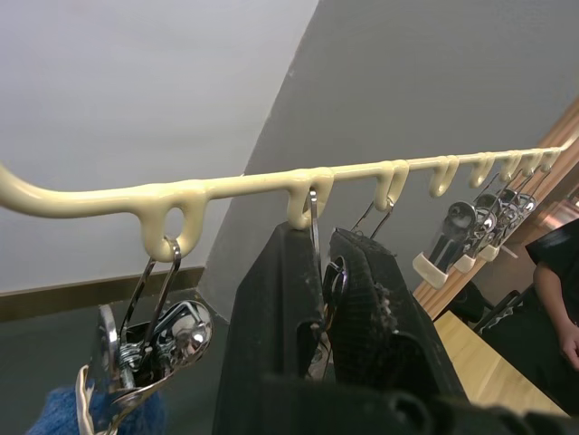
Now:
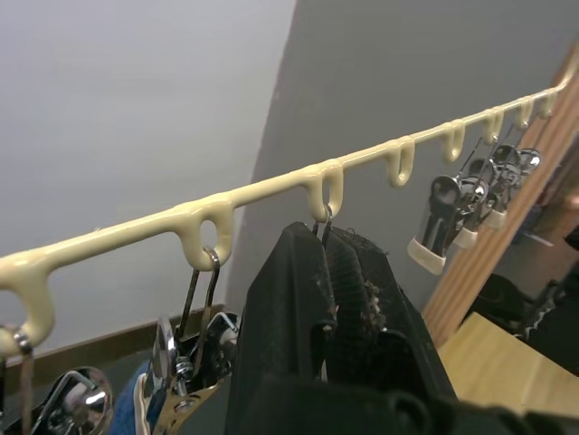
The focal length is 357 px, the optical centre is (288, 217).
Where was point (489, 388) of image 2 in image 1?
hidden
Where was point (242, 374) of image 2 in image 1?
on the gripper
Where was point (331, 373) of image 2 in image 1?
on the gripper
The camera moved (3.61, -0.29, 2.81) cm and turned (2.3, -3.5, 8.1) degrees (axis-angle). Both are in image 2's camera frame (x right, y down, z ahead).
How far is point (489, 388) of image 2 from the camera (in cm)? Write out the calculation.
In image 1: hidden, so can't triangulate
Estimated depth ≈ 35.4 cm
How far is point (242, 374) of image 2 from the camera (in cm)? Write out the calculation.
In image 1: it moves with the camera, so can't triangulate
Estimated depth ≈ 6.2 cm
